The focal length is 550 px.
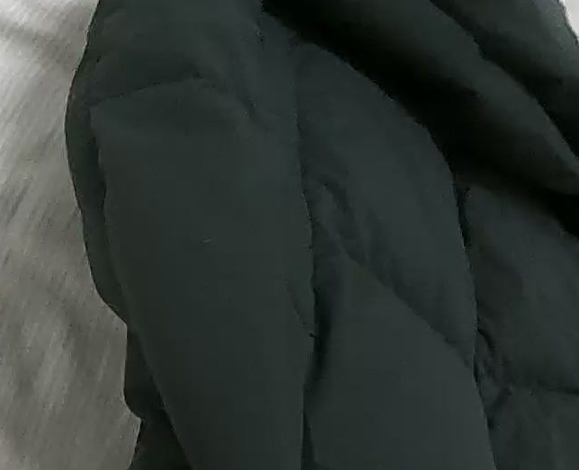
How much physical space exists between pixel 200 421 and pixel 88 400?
12.5 centimetres

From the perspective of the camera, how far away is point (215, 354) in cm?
9.3

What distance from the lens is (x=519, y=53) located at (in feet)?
0.608

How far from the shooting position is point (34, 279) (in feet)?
0.646

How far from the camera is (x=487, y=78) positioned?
18.9 centimetres

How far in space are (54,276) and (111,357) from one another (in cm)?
3.8

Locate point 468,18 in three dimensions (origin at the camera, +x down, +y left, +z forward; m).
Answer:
(-0.078, -0.064, 0.181)

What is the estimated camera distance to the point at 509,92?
191 millimetres

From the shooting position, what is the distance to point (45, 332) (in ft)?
0.628

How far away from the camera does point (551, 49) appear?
0.189 m

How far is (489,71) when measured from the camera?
0.619 feet

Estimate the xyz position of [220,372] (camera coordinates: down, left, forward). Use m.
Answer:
(0.023, 0.011, 0.091)

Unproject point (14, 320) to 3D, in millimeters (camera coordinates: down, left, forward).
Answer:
(31, 102, 188)

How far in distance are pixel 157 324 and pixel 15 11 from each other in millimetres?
242

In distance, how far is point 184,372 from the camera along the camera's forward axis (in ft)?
0.296

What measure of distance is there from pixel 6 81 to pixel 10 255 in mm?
94
